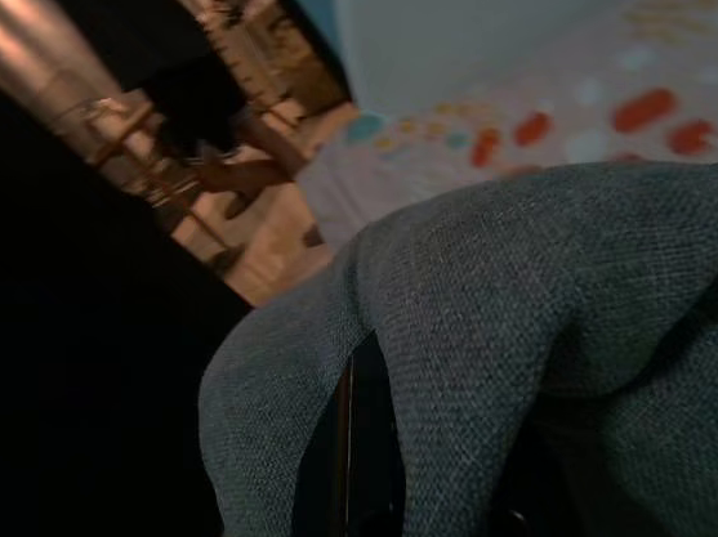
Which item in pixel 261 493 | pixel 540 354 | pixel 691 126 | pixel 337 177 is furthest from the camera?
pixel 337 177

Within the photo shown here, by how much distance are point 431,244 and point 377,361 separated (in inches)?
0.82

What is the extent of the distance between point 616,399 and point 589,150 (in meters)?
0.313

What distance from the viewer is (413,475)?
0.214 ft

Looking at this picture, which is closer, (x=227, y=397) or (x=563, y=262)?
(x=563, y=262)

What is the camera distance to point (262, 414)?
0.115 m

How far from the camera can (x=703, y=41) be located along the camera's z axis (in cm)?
32.8

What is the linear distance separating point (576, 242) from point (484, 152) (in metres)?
0.380

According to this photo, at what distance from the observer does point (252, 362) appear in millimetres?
130

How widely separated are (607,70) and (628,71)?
18 mm

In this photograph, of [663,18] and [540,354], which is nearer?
[540,354]

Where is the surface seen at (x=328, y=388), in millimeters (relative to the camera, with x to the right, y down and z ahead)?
(-7, 26, 111)

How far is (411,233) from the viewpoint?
94 millimetres

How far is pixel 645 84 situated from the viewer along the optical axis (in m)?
0.344

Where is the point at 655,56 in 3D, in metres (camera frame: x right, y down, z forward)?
(0.201, -0.144, 0.352)

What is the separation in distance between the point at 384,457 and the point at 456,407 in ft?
0.039

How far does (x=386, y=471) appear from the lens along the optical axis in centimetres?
6.7

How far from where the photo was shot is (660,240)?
71 mm

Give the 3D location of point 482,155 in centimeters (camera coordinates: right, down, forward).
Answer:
(10.2, -9.4, 43.2)

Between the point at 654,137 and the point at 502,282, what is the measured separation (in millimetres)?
316

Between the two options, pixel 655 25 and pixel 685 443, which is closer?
pixel 685 443

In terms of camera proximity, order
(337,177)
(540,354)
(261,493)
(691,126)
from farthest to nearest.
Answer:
(337,177) → (691,126) → (261,493) → (540,354)

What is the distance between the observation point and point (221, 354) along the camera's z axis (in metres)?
0.143
